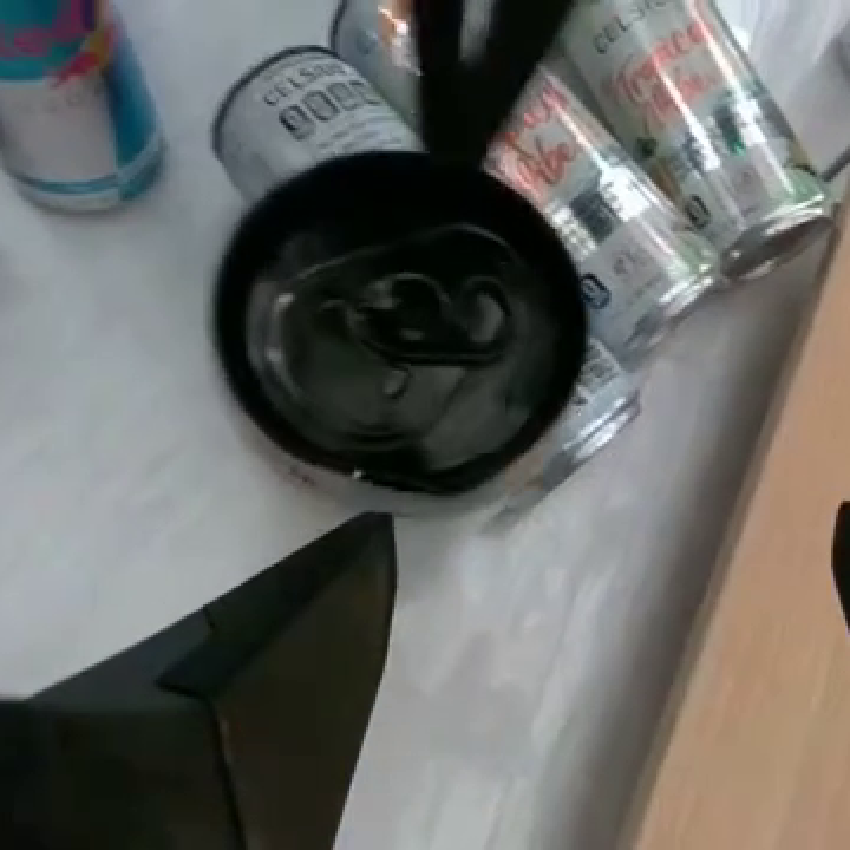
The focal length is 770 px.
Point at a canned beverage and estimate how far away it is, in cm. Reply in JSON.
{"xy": [303, 114], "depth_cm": 23.1}
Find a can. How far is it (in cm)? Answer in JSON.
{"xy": [36, 60], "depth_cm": 19.8}
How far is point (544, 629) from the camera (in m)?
0.26
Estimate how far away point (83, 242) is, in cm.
26.0
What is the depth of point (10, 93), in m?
0.21
